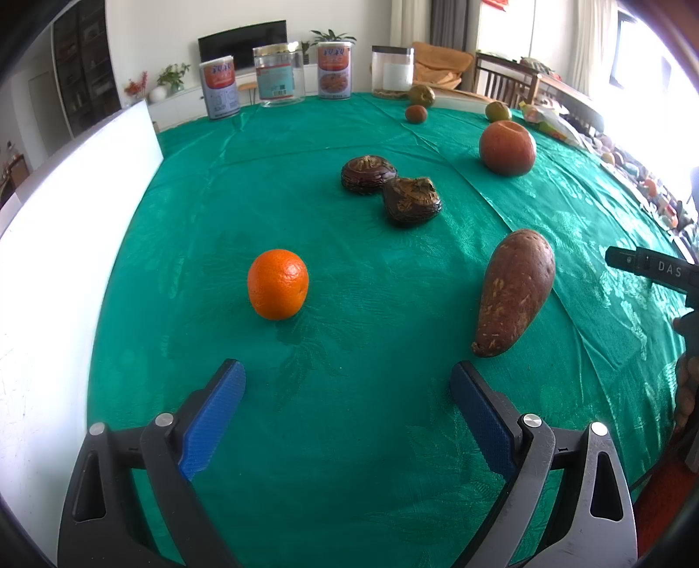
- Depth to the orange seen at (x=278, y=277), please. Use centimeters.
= 11.5
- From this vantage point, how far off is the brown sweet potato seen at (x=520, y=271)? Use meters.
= 0.109
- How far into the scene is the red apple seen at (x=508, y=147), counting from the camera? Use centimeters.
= 20.6
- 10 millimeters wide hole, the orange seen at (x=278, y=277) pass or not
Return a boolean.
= False
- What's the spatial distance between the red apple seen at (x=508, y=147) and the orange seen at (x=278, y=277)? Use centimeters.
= 25.2
